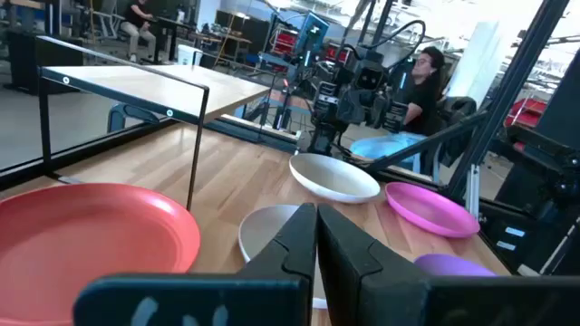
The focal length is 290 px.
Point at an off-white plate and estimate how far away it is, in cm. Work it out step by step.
Position in the image: (337, 181)
Endpoints: (290, 166), (378, 192)
Span in the image = sqrt((378 - 290)^2 + (192 - 166)^2) = 92 px
Real span: about 19.0 cm
Depth = focal length * real span / span in the image = 290 * 19.0 / 92 = 59.9 cm
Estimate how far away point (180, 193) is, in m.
0.451
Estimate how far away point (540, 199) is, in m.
0.765
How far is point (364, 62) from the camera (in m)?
0.571
